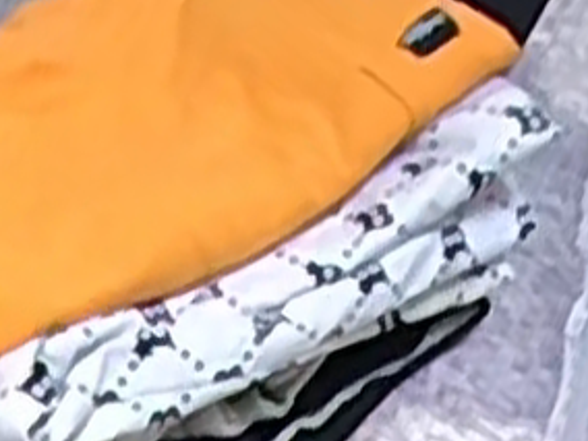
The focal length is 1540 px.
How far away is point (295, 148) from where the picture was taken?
56.6 centimetres

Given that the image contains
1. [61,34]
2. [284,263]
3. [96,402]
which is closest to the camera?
[96,402]

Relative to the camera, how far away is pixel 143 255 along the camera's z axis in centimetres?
53.4

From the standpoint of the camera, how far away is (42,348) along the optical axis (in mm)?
493

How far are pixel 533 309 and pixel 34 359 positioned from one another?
265 mm

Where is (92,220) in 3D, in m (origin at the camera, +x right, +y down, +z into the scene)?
(-0.070, 0.000, 0.534)

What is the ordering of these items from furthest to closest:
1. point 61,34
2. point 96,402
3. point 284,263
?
point 61,34 → point 284,263 → point 96,402

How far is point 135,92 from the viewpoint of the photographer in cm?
60.8

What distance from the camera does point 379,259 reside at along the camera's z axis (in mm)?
559

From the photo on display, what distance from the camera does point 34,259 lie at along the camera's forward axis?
20.39 inches

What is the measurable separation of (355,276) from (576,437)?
0.708 ft

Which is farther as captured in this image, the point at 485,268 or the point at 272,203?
the point at 485,268

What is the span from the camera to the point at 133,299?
0.532 meters

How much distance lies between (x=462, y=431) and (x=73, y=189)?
18.6cm

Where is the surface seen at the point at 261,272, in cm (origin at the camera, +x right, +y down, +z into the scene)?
(-1.2, 1.9, 55.6)

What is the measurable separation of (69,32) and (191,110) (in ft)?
0.217

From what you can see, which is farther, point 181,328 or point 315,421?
point 315,421

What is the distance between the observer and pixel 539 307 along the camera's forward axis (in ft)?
2.236

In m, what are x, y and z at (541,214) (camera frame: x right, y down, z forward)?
(0.113, -0.003, 0.721)

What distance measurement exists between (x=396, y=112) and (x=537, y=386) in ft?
0.489

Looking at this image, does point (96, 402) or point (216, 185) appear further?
point (216, 185)

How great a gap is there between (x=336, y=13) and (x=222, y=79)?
5.1 centimetres

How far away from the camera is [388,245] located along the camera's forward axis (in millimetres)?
560
